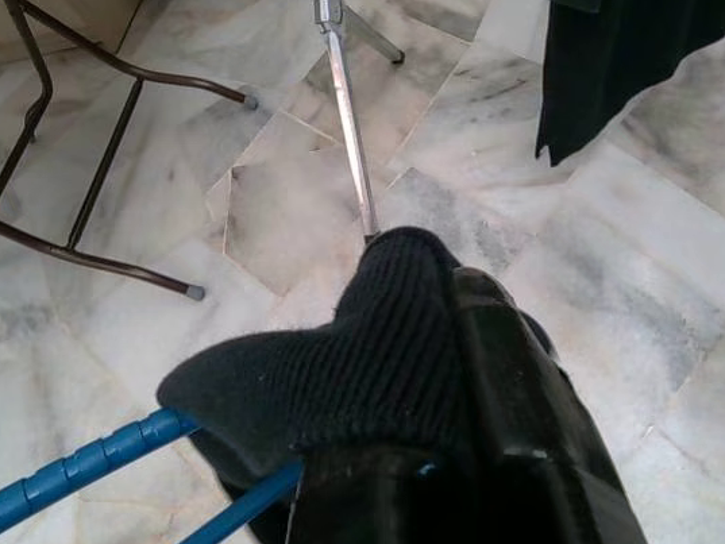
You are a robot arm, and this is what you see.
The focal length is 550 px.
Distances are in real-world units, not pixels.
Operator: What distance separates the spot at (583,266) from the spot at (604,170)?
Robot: 17.8 centimeters
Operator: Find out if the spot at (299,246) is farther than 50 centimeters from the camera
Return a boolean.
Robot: true
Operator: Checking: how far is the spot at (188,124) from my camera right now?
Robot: 119.5 centimeters
